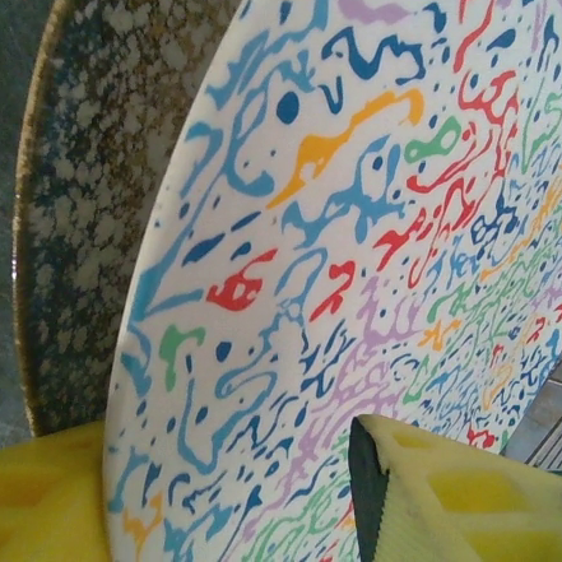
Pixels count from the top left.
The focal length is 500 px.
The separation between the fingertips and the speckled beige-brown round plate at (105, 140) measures 2.3 inches.
